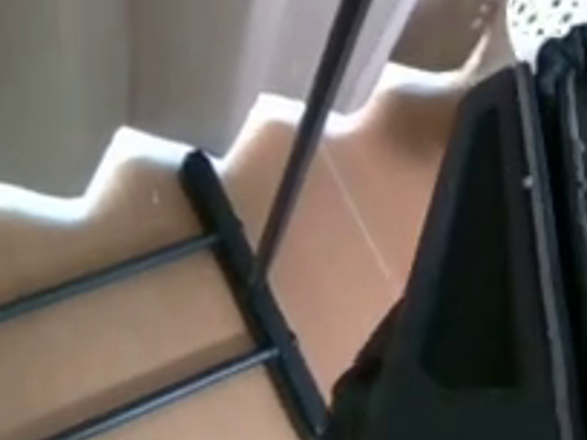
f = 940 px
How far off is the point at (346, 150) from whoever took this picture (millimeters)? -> 1373 millimeters
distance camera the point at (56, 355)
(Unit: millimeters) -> 1192 millimeters
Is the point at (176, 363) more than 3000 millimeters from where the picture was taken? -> No
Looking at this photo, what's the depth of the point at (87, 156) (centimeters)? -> 123.7 centimeters
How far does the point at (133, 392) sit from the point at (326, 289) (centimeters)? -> 26.9 centimeters
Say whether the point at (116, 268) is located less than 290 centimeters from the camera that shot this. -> Yes
